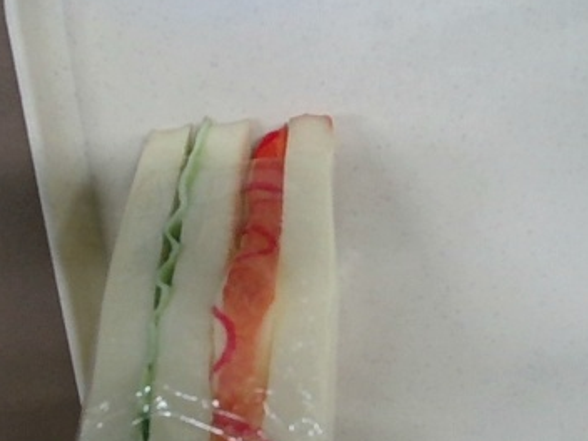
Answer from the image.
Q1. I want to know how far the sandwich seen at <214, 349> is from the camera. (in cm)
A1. 12.0 cm

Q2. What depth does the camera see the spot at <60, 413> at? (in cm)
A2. 19.9 cm

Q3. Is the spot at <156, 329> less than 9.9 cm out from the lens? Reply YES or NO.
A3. NO

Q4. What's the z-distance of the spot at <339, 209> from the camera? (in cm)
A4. 18.1 cm

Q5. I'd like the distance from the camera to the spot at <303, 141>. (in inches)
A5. 6.1 in

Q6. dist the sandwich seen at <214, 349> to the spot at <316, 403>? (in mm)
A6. 21 mm

